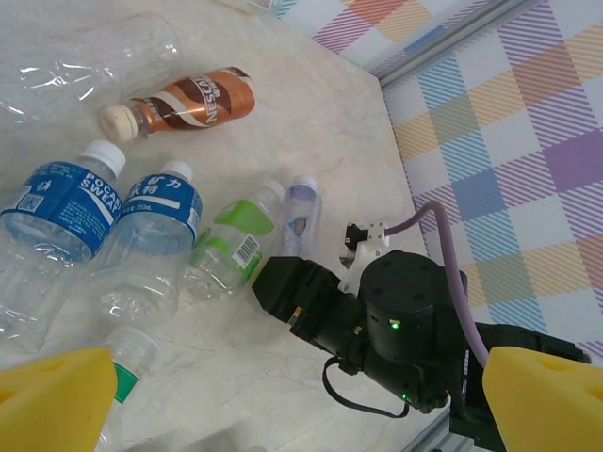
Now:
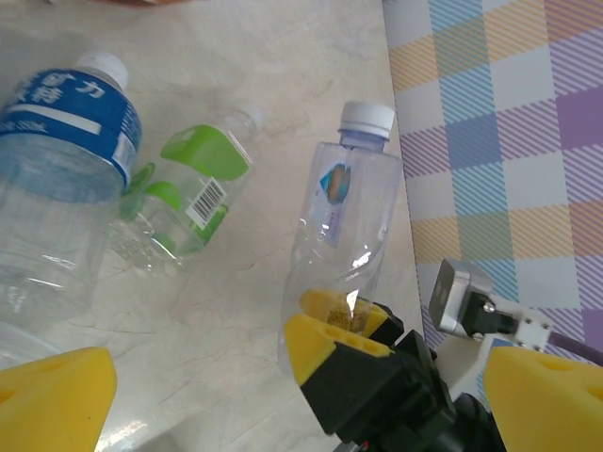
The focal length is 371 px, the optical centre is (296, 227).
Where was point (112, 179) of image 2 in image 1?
[187, 235]
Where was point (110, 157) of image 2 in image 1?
[186, 222]
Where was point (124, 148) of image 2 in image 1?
[193, 216]
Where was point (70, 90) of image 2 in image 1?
[162, 185]
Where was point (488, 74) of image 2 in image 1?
[480, 137]
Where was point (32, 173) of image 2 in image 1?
[145, 233]
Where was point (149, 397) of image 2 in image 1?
[210, 400]
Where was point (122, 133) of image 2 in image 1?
[191, 207]
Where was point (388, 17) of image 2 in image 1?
[390, 102]
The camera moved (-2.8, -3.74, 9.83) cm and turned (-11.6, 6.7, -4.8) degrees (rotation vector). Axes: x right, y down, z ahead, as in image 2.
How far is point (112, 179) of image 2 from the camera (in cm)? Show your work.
Match in image 1: (187, 235)
Lens distortion: small
With the camera's turn undone = (187, 235) rotated by (11.6, -6.7, 4.8) degrees = (138, 146)
Disparity in y = 146 - 179 = -33 px
Pixels from centre = 146 - 227 = -81 px
Depth = (focal length · move down - pixels from centre · move ahead) / disparity = (371 · (-3.74) - (-81) · 9.83) / (-33) = (-1387.54 - (-796.23)) / (-33) = -591.31 / (-33) = 17.9 cm
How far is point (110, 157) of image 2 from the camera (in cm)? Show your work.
Match in image 1: (186, 222)
Lens distortion: small
With the camera's turn undone = (186, 222) rotated by (11.6, -6.7, 4.8) degrees = (137, 132)
Disparity in x = 137 - 110 = 27 px
Pixels from centre = 137 - 296 = -159 px
Depth = (focal length · move right - pixels from centre · move ahead) / disparity = (371 · (-2.8) - (-159) · 9.83) / 27 = (-1038.8 - (-1562.97)) / 27 = 524.17 / 27 = 19.4 cm
